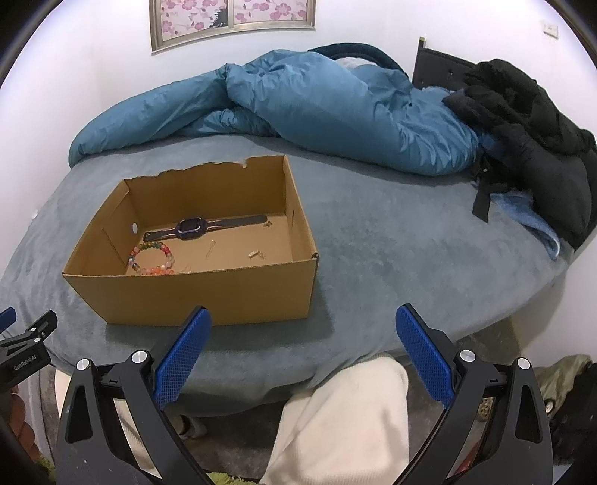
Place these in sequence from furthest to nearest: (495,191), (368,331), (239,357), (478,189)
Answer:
(478,189), (495,191), (368,331), (239,357)

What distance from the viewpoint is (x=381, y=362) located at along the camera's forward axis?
0.244 m

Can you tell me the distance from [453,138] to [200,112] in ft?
2.643

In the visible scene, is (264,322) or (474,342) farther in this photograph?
(474,342)

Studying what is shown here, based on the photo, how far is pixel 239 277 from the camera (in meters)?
0.187

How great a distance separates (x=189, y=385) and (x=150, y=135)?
0.807m

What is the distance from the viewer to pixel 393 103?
0.625 meters

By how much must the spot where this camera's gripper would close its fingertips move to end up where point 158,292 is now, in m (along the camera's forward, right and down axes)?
(0.054, -0.142, 0.009)

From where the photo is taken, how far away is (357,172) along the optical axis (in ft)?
1.687

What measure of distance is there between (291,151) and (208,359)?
53.4 centimetres

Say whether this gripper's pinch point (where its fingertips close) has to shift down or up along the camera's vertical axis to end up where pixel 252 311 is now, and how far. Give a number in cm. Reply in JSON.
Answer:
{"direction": "down", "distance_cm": 3.4}

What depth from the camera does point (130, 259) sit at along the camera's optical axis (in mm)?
301

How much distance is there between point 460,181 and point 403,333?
2.116ft

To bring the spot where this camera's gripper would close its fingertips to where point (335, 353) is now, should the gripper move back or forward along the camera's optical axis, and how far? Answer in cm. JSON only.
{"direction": "forward", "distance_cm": 11.0}

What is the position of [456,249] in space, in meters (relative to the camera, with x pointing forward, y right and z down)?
(0.364, 0.285, 0.007)

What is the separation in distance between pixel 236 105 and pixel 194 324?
31.86 inches

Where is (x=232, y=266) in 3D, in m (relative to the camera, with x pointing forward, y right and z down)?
(0.317, -0.104, 0.031)

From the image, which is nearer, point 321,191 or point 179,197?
point 179,197

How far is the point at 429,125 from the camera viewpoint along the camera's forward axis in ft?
1.744

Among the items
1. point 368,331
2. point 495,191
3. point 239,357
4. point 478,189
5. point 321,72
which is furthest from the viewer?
point 478,189

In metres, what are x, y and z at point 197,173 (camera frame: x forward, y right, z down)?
(0.325, -0.172, -0.114)

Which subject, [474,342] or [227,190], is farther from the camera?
[474,342]

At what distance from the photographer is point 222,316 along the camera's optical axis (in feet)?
0.762

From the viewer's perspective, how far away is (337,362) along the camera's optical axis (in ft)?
0.785

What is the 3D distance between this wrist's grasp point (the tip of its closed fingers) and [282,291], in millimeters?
88

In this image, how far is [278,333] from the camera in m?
0.251

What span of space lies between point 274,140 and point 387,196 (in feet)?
1.277
